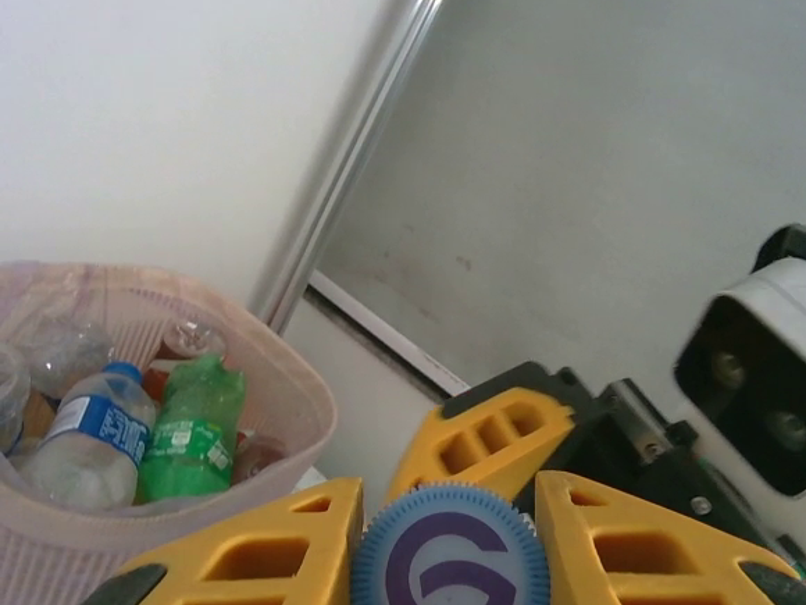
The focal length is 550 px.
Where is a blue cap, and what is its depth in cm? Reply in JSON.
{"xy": [449, 570], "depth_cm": 8.2}
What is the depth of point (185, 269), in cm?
74.8
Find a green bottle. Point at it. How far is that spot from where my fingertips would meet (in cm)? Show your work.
Where the fingertips would meet: at (449, 503), depth ≈ 9.3 cm
Green bottle: at (195, 424), depth ≈ 37.9 cm
Forward = object depth - fingertip depth = 37.9 - 9.3 = 28.6 cm
Right of the fingertips ≈ -17.1 cm
Down from the fingertips ≈ 5.2 cm
Total distance = sqrt(forward^2 + right^2 + down^2) = sqrt(28.6^2 + (-17.1)^2 + 5.2^2) = 33.7 cm
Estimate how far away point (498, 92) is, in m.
0.77
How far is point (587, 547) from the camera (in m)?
0.07
